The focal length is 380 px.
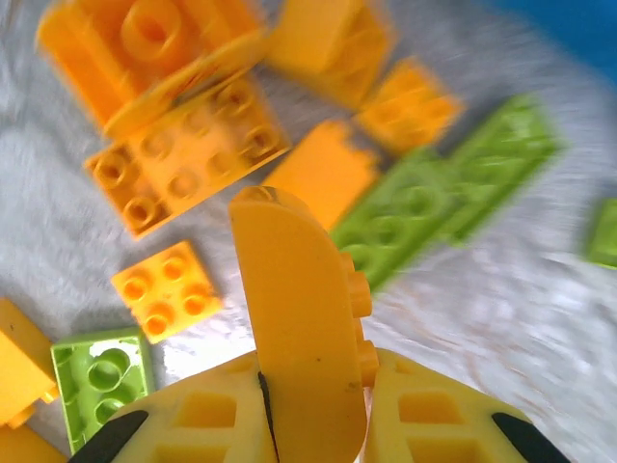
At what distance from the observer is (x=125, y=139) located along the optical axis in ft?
0.410

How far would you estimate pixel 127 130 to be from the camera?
119mm

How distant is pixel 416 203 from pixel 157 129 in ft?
0.322

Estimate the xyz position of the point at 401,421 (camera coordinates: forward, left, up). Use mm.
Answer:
(61, -14, -31)

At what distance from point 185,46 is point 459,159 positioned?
0.111 m

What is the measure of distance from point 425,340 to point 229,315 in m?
0.092

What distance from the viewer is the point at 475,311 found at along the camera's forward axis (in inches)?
7.10

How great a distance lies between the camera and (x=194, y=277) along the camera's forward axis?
148mm

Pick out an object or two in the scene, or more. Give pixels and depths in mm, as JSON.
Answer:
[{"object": "curved orange lego", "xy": [300, 288], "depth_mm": 71}]

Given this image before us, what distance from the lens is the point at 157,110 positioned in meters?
0.118

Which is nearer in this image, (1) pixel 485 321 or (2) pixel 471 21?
(2) pixel 471 21

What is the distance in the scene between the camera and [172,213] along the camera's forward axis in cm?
13.6

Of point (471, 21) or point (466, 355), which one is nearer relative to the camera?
point (471, 21)

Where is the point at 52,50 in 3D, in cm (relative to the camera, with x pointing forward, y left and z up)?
(10.6, 7.4, 5.1)

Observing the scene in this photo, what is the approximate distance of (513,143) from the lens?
159 millimetres

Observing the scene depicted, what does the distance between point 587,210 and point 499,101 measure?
71 millimetres

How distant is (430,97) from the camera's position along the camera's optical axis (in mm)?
151
